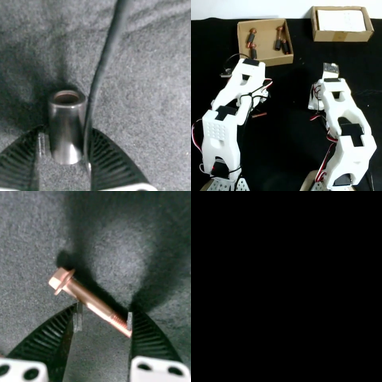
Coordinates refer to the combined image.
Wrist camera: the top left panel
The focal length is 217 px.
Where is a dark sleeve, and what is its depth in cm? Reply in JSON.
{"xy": [67, 124], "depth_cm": 11.5}
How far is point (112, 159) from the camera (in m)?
0.097
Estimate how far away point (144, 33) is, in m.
0.142
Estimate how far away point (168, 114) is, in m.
0.168
